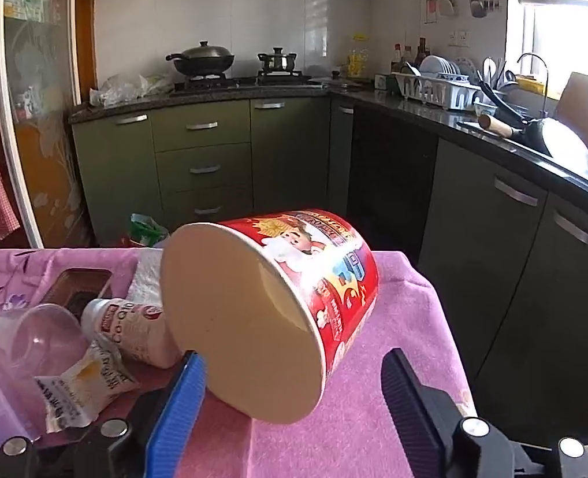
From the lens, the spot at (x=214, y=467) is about 17.8 centimeters away.
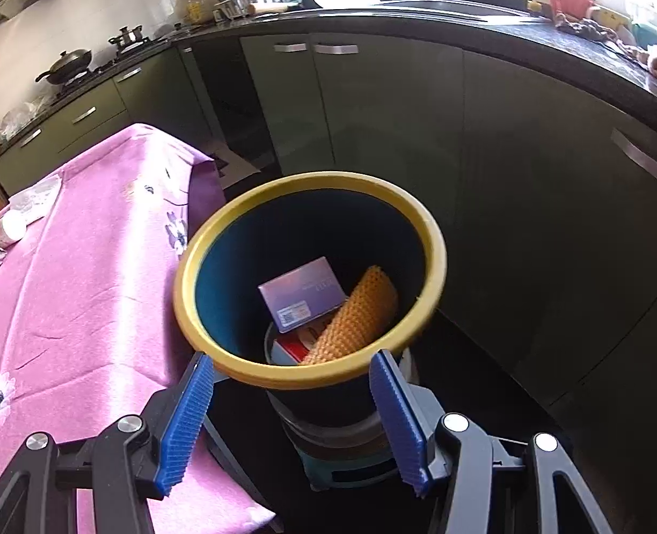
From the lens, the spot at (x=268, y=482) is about 66.9 centimeters away.
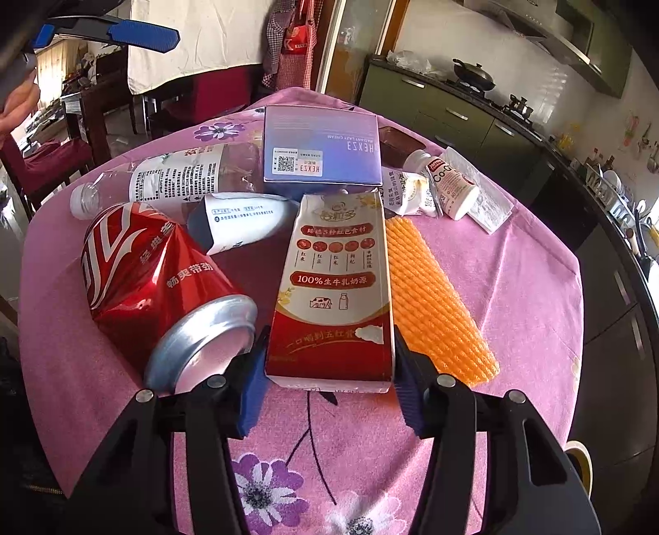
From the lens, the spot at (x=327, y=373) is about 9.0 centimeters away.
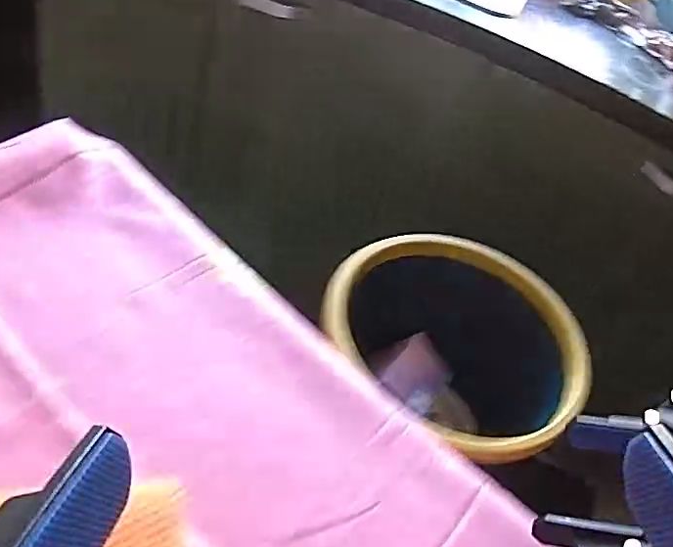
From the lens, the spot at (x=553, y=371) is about 50.6 centimeters away.
